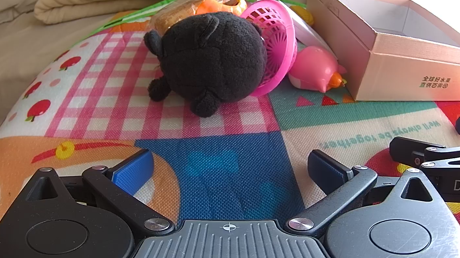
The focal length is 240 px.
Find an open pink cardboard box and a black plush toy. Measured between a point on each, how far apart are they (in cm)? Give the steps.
Open pink cardboard box: pixel (401, 49), depth ≈ 16.6 cm
Black plush toy: pixel (210, 61), depth ≈ 15.5 cm
Gap in the image plane ≈ 15.8 cm
Depth gap = 16.6 − 15.5 = 1.1 cm
Distance = √(gap in the image plane² + depth gap²) = √(15.8² + 1.1²) = 15.8 cm
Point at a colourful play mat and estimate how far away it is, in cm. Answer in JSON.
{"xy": [214, 172], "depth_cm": 14.8}
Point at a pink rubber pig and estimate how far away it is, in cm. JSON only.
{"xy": [316, 70], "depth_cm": 19.4}
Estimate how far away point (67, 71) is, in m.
0.236
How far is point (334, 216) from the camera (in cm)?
6.4
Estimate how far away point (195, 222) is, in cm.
6.1
